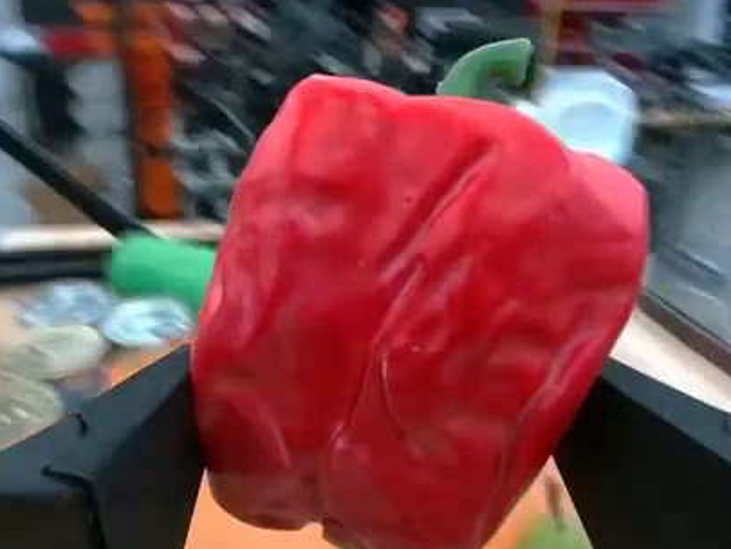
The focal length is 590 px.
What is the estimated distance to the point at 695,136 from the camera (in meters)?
2.601

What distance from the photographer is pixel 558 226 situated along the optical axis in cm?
7.7

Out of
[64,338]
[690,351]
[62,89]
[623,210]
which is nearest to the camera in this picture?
[623,210]

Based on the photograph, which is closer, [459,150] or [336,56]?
[459,150]

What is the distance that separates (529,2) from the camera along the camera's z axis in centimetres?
348.5

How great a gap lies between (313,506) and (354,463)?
1.2 centimetres

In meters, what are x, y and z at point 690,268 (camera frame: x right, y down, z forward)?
(1.484, -0.030, 2.817)

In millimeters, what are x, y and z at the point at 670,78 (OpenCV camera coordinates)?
(1471, -950, 2942)

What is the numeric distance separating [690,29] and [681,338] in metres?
4.423

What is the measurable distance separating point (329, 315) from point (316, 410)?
0.014 m

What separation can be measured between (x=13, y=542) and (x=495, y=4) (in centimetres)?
389.6

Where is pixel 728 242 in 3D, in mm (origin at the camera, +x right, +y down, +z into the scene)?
(1826, -161, 3111)

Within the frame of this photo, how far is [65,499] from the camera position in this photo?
0.179 ft

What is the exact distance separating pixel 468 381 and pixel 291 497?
0.109 ft

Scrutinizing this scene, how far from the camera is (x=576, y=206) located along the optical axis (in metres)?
0.077

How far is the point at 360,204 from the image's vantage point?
8.0 centimetres

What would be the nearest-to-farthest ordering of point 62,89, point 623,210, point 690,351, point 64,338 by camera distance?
point 623,210, point 64,338, point 690,351, point 62,89

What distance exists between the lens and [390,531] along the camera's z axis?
0.088m

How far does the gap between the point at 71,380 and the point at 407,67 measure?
1.186ft

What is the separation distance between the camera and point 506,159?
7.9 cm

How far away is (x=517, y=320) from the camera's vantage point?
7.9 cm

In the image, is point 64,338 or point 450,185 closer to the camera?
point 450,185
